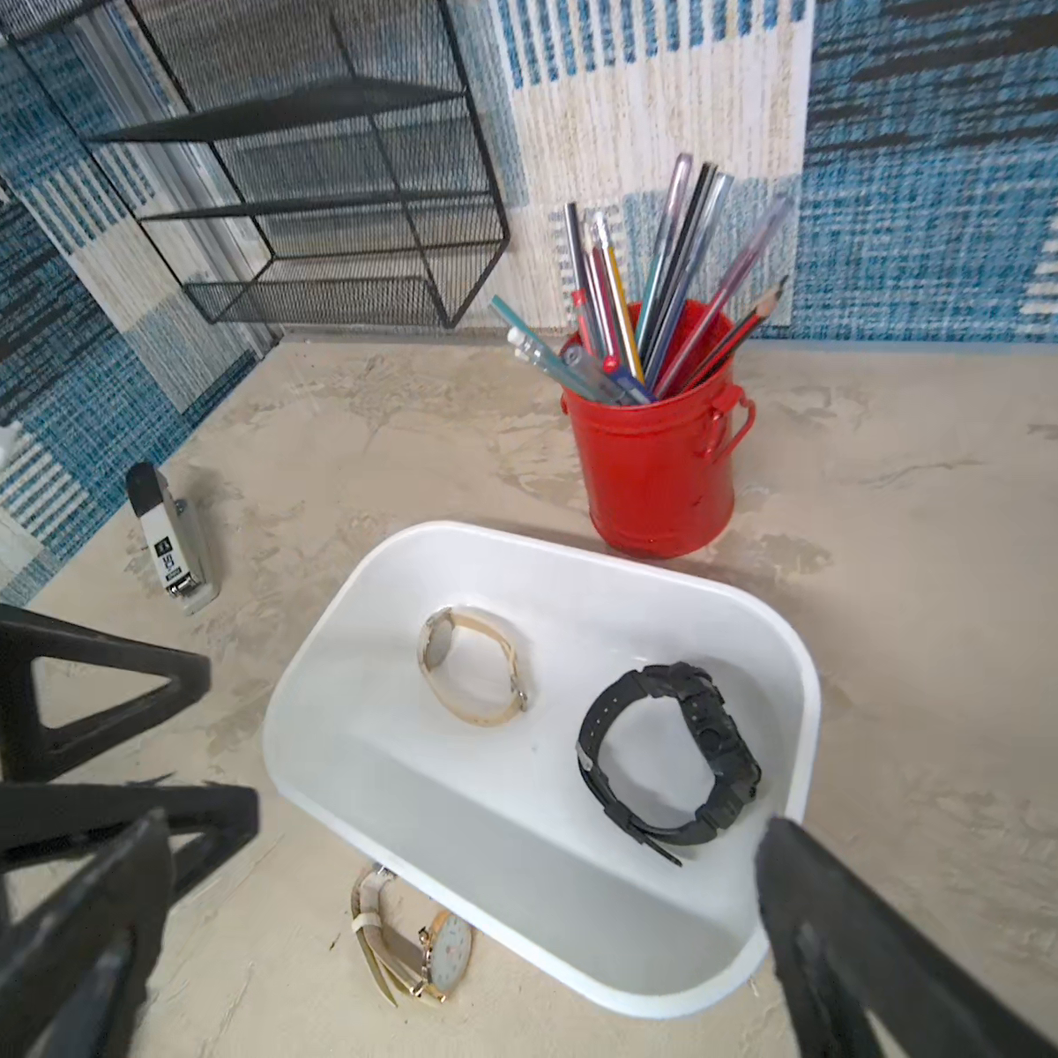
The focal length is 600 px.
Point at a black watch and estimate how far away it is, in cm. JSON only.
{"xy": [678, 681], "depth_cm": 28.3}
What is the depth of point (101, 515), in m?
0.702
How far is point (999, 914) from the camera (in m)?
0.230
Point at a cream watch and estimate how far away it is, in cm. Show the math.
Location: (425, 967)
Edges: (351, 910), (457, 982)
Apparent span = √((457 − 351)² + (982 − 910)²) = 128 px
Real span ≈ 5.9 cm
Distance from the camera = focal length × real span ÷ apparent span = 600 × 5.9 ÷ 128 = 27.7 cm
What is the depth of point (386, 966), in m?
0.282
